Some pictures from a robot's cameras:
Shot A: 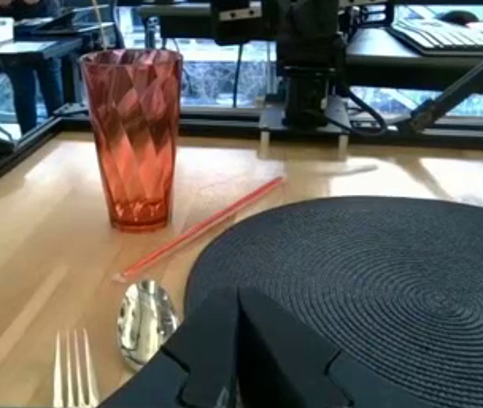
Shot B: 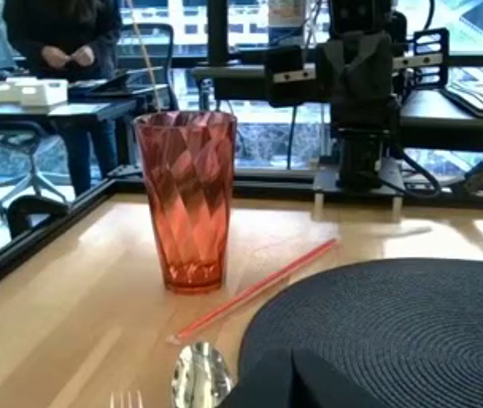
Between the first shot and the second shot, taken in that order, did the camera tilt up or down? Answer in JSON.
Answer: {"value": "up"}
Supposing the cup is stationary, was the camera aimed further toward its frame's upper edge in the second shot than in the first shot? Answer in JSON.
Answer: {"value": "yes"}
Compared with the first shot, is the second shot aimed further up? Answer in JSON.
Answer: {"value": "yes"}
